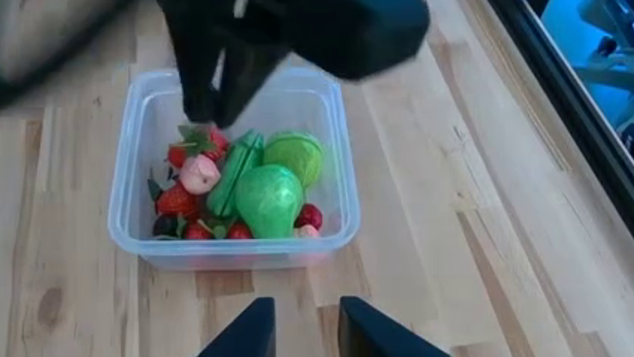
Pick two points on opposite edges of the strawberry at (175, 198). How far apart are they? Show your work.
Actual span ≈ 3.0 cm
Endpoints: (158, 198), (196, 198)
Span in pixels = 196 − 158 = 38 px
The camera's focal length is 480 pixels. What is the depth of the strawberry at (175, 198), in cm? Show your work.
Distance from the camera = focal length × actual span / span in pixels = 480 × 3.0 / 38 = 37.9 cm
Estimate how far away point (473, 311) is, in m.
0.364
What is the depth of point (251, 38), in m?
0.215
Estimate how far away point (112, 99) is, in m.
0.473
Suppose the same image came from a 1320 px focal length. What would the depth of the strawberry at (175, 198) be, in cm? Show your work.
Distance from the camera = focal length × actual span / span in pixels = 1320 × 3.0 / 38 = 104.2 cm
